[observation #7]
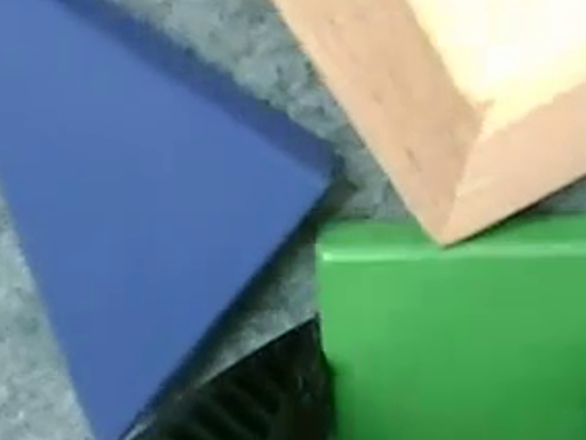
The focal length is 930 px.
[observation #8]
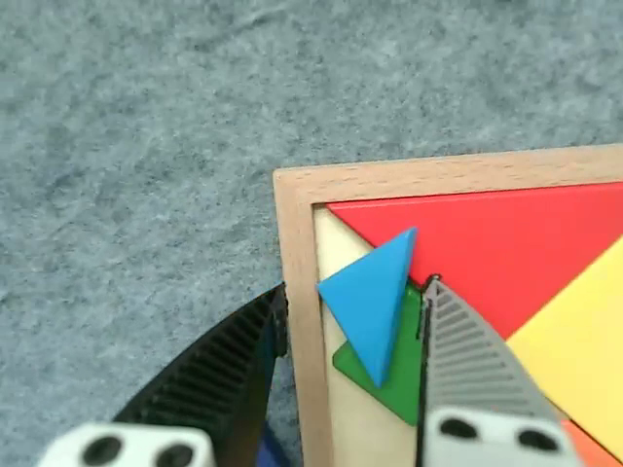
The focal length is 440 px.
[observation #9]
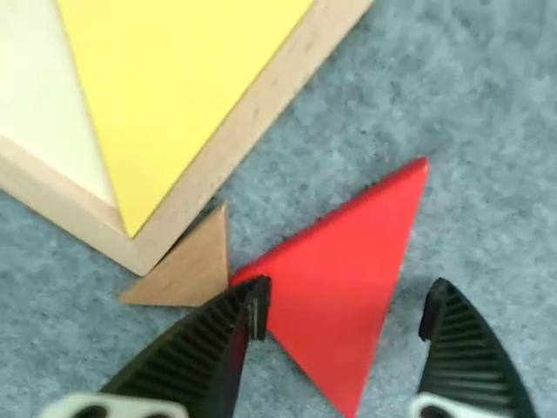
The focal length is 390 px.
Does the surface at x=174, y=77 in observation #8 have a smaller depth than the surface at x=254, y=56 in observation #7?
nope
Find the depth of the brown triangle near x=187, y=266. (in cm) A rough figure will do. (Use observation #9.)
12 cm
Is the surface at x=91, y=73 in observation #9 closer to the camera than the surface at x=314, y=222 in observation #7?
yep
